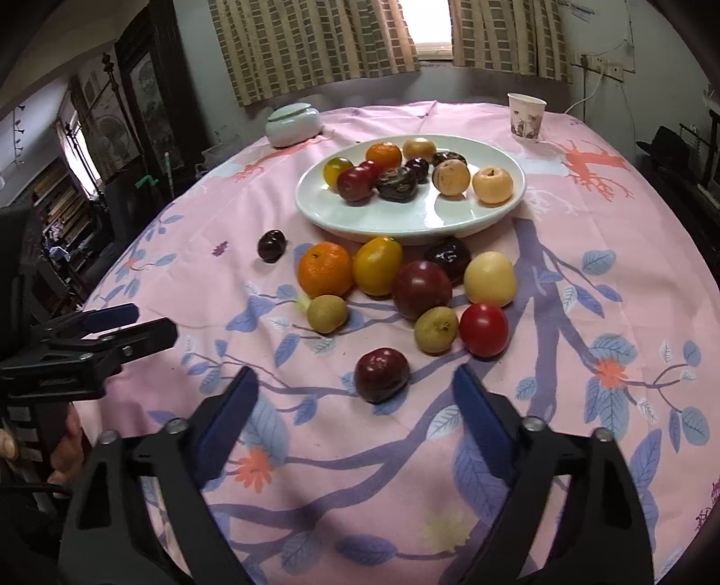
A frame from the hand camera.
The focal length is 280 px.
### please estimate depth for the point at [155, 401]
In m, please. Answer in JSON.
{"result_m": 0.172}

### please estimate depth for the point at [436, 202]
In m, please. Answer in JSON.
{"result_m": 0.268}

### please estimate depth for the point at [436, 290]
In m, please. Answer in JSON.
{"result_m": 0.165}

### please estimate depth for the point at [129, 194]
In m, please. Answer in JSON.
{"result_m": 1.388}

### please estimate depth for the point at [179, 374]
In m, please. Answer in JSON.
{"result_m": 0.190}

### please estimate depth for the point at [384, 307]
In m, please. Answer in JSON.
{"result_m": 0.197}

